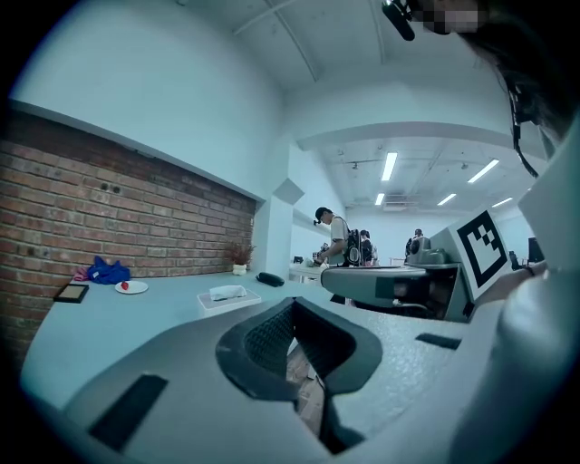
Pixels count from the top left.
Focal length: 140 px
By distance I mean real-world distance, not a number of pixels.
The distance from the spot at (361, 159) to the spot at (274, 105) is 237 cm.
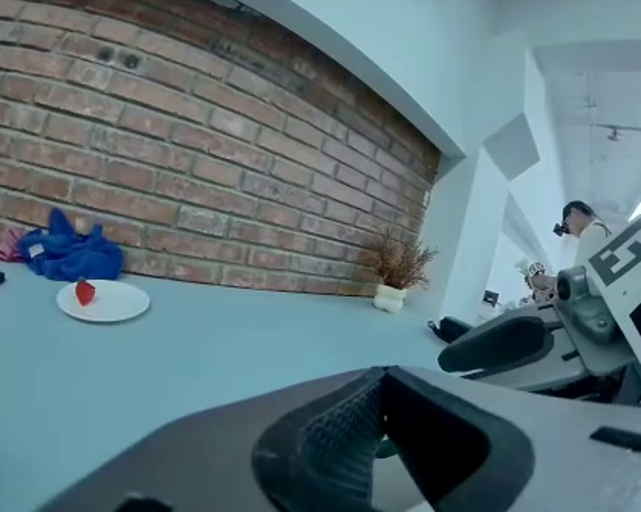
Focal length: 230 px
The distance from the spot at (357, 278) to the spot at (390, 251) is 18 cm.
